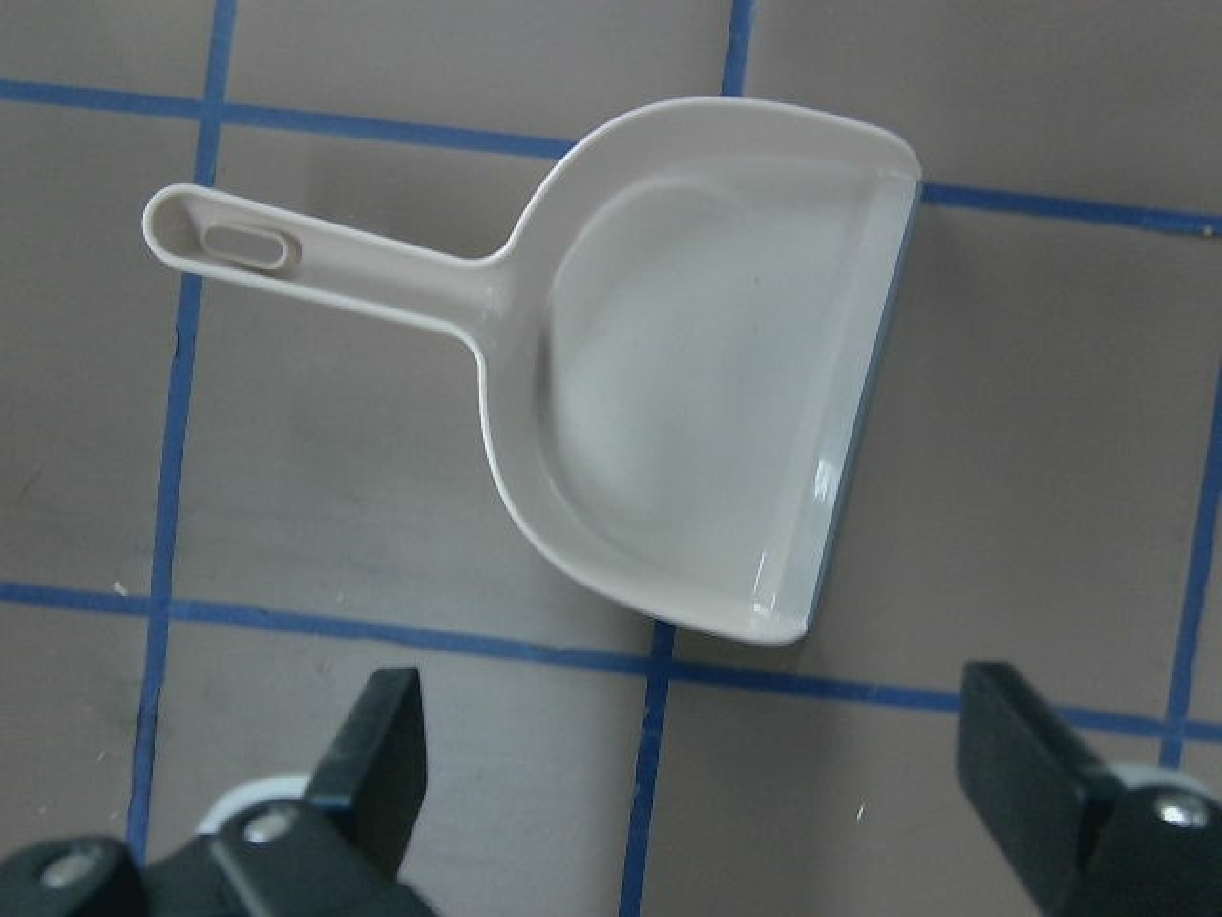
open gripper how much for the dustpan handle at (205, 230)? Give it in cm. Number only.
3.0
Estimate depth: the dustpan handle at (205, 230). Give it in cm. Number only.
34.3
